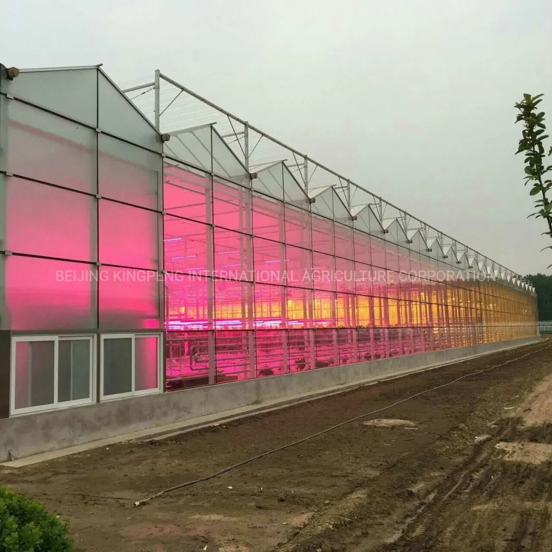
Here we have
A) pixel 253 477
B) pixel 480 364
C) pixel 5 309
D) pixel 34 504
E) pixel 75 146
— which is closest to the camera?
pixel 34 504

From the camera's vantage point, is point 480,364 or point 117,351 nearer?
point 117,351

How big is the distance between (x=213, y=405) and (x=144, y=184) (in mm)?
5896

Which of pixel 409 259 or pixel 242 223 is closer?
pixel 242 223

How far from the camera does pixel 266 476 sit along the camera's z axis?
8.09m

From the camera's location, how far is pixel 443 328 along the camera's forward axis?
35281 millimetres

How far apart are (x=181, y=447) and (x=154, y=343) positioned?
10.0ft

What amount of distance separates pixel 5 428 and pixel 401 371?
2080 centimetres

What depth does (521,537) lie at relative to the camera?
5379 millimetres

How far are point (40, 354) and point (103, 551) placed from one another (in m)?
5.66

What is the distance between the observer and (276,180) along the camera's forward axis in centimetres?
1894

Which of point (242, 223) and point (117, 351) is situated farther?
point (242, 223)

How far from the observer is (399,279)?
29375 millimetres

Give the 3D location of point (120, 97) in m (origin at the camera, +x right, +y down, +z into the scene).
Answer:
(-3.65, -4.19, 12.67)

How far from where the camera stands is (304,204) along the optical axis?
20.7 metres

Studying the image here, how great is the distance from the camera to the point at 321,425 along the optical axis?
12.5 metres

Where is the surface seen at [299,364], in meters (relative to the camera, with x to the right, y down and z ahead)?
(0.83, 3.12, 18.98)

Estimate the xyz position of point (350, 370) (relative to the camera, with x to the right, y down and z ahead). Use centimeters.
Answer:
(302, 384, 2195)

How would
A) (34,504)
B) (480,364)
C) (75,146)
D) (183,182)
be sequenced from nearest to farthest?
(34,504) < (75,146) < (183,182) < (480,364)

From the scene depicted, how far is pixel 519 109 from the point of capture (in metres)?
4.02

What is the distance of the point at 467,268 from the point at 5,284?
3976 centimetres

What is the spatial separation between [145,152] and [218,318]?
491 centimetres

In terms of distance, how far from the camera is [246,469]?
335 inches
